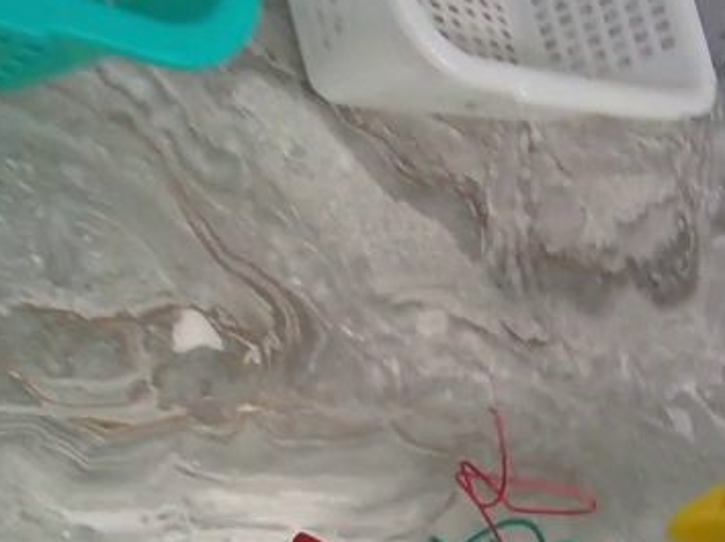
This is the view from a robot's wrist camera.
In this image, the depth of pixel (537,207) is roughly 49.8 cm.
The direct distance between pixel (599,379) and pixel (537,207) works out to 11.4 cm.
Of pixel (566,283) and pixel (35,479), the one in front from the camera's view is pixel (35,479).
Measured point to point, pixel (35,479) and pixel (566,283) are 33.0 cm apart.
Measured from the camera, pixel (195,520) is 30.2 cm away.
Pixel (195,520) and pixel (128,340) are 7.2 cm apart.
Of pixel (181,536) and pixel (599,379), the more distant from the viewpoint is pixel (599,379).
